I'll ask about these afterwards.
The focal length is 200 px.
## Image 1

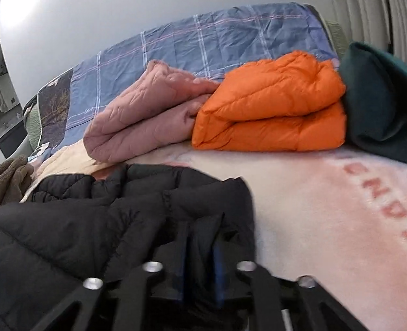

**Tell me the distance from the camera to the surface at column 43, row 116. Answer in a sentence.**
The image puts the surface at column 43, row 116 at a depth of 110.9 centimetres.

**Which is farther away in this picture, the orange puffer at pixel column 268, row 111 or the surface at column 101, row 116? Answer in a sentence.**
Between the orange puffer at pixel column 268, row 111 and the surface at column 101, row 116, the one lying at greater depth is the surface at column 101, row 116.

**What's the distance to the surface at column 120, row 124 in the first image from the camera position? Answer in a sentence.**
The range from the camera to the surface at column 120, row 124 in the first image is 31.0 centimetres.

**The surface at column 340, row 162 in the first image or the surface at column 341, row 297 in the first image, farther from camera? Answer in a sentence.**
In terms of distance to the camera, between the surface at column 340, row 162 in the first image and the surface at column 341, row 297 in the first image the larger belongs to the surface at column 340, row 162 in the first image.

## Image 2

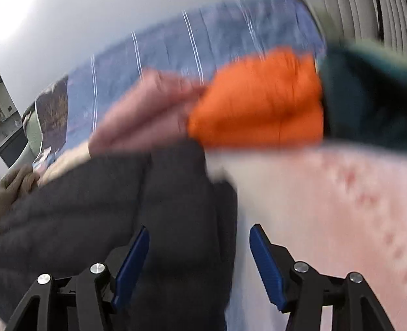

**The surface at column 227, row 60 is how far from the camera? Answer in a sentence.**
The distance between the lens and the surface at column 227, row 60 is 87.3 centimetres.

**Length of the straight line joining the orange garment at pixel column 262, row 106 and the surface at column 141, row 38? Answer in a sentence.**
The orange garment at pixel column 262, row 106 and the surface at column 141, row 38 are 103.2 centimetres apart.

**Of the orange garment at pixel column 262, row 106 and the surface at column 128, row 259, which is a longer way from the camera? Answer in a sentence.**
Of the orange garment at pixel column 262, row 106 and the surface at column 128, row 259, the one sitting further away is the orange garment at pixel column 262, row 106.

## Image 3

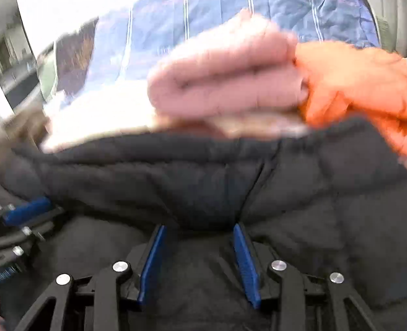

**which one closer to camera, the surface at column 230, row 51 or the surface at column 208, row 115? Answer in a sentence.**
Between the surface at column 208, row 115 and the surface at column 230, row 51, the nearer to the camera turns out to be the surface at column 230, row 51.

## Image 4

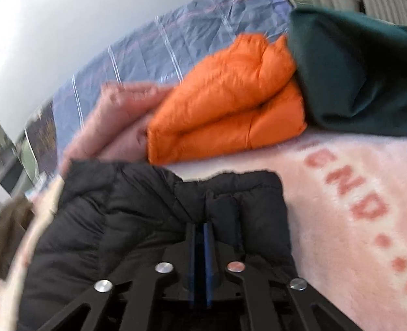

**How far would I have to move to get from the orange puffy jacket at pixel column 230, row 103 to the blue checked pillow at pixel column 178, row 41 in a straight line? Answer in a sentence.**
The estimated distance from the blue checked pillow at pixel column 178, row 41 to the orange puffy jacket at pixel column 230, row 103 is 85.5 centimetres.

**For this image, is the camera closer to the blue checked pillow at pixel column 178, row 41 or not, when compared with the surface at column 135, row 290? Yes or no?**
No.

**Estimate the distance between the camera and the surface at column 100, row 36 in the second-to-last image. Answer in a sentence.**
The surface at column 100, row 36 in the second-to-last image has a depth from the camera of 85.8 centimetres.

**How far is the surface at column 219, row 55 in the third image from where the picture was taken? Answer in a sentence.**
Relative to the camera, the surface at column 219, row 55 in the third image sits at a depth of 22.0 centimetres.

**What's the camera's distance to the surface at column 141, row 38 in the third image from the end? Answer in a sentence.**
Relative to the camera, the surface at column 141, row 38 in the third image from the end sits at a depth of 93.4 centimetres.

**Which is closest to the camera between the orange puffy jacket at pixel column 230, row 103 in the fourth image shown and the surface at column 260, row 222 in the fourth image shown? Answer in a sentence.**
Comparing the orange puffy jacket at pixel column 230, row 103 in the fourth image shown and the surface at column 260, row 222 in the fourth image shown, the smaller distance from the camera belongs to the surface at column 260, row 222 in the fourth image shown.

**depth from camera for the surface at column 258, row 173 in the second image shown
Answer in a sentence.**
From the lens, the surface at column 258, row 173 in the second image shown is about 24.4 centimetres away.

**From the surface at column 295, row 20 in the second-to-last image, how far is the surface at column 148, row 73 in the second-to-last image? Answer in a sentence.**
A string stretched from the surface at column 295, row 20 in the second-to-last image to the surface at column 148, row 73 in the second-to-last image would measure 72.1 centimetres.

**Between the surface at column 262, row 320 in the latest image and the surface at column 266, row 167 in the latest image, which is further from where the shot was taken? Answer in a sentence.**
Of the pair the surface at column 266, row 167 in the latest image and the surface at column 262, row 320 in the latest image, the one farther out is the surface at column 266, row 167 in the latest image.

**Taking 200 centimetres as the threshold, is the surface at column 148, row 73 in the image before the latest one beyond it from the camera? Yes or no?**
No.

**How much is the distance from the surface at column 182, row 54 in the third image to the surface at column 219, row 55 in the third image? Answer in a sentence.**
The surface at column 182, row 54 in the third image and the surface at column 219, row 55 in the third image are 5.3 centimetres apart.

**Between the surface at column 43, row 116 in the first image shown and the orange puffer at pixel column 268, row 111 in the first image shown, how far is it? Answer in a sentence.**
The distance of the orange puffer at pixel column 268, row 111 in the first image shown from the surface at column 43, row 116 in the first image shown is about 156.2 centimetres.

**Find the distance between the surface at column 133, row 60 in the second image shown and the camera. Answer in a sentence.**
From the lens, the surface at column 133, row 60 in the second image shown is about 95.5 centimetres away.

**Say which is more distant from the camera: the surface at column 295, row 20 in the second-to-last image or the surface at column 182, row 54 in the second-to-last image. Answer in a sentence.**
Given the surface at column 295, row 20 in the second-to-last image and the surface at column 182, row 54 in the second-to-last image, the farther one from the lens is the surface at column 295, row 20 in the second-to-last image.

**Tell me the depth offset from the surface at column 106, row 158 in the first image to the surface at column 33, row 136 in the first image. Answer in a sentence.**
The depth gap between the surface at column 106, row 158 in the first image and the farther surface at column 33, row 136 in the first image is 83.2 centimetres.

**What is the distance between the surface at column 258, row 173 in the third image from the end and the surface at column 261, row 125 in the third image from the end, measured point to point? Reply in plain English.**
Straight-line distance, the surface at column 258, row 173 in the third image from the end to the surface at column 261, row 125 in the third image from the end: 6.7 centimetres.

